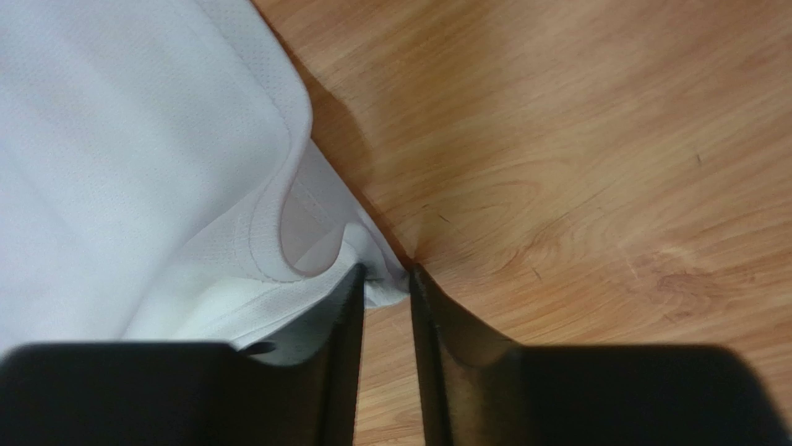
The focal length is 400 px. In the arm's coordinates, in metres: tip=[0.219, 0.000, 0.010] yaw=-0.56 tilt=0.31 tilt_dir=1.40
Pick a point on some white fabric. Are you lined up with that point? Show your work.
White fabric: pixel (185, 223)
Going straight down, the gripper lands at: (389, 267)
Gap right in the picture: about -0.076 m
Gap up in the picture: about 0.016 m
Picture right, in the arm's axes = (cos(yaw), sin(yaw)) = (cos(-0.56), sin(-0.56)) = (0.847, -0.531)
Picture up, in the arm's axes = (-sin(yaw), cos(yaw)) = (0.531, 0.847)
Move = gap right * picture right + gap up * picture up = -0.076 * (0.847, -0.531) + 0.016 * (0.531, 0.847) = (-0.056, 0.054) m
Target = tip + move = (0.219, 0.000) + (-0.056, 0.054) = (0.163, 0.054) m
Distance to move = sqrt((-0.056)^2 + 0.054^2) = 0.078 m
Lined up (within 0.02 m)? 0.078 >= 0.02, so no
